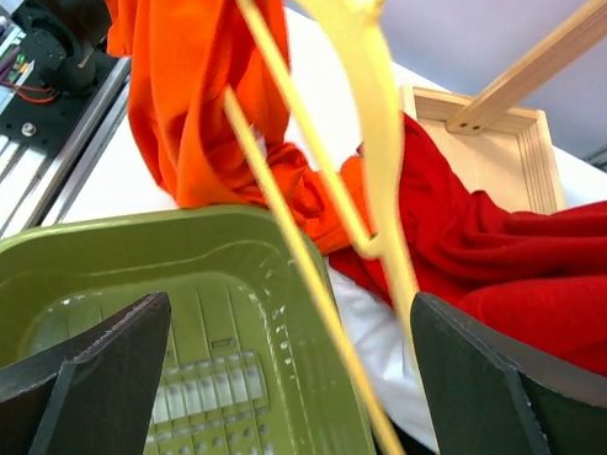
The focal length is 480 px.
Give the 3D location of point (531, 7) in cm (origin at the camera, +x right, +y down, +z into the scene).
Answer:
(30.1, -29.1, 64.8)

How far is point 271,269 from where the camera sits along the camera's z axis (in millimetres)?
455

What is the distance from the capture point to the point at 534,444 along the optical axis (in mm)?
74

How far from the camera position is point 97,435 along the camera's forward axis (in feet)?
0.308

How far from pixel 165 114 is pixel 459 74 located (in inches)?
23.53

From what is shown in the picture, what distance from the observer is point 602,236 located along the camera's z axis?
11.52 inches

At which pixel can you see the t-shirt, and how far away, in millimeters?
[185,65], 286 millimeters

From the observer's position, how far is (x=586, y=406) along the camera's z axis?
0.062 m

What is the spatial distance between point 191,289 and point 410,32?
1.685 ft

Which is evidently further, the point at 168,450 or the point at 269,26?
the point at 168,450

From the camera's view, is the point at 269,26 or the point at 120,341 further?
the point at 269,26

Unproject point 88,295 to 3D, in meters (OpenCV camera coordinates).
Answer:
(-0.209, 0.066, 0.460)

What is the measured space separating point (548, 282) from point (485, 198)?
0.963 ft

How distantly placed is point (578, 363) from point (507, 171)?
50.1 cm

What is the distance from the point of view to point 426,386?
13.3 cm

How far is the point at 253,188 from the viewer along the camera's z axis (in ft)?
1.261

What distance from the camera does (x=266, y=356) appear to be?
50.0 cm

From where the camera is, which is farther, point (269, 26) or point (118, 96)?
point (118, 96)

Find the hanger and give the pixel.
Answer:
(369, 103)
